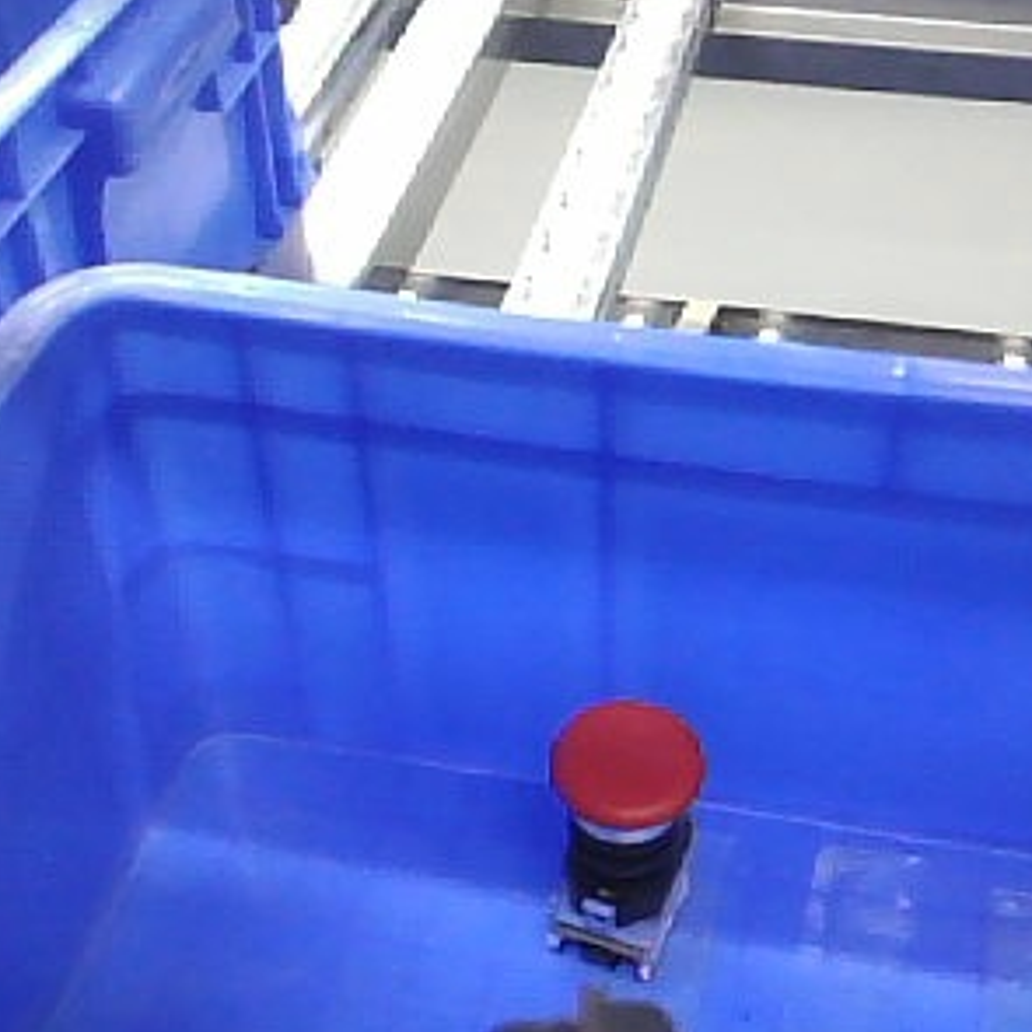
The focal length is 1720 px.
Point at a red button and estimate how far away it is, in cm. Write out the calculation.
Pixel: (624, 757)
Endpoints: (550, 764), (704, 764)
Apparent span = 704 − 550 = 154 px
Real span ≈ 3.8 cm
Distance from the camera = focal length × real span / apparent span = 1720 × 3.8 / 154 = 42.4 cm
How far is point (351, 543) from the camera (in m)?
0.467
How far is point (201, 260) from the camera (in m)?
0.661
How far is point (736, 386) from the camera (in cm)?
40.3
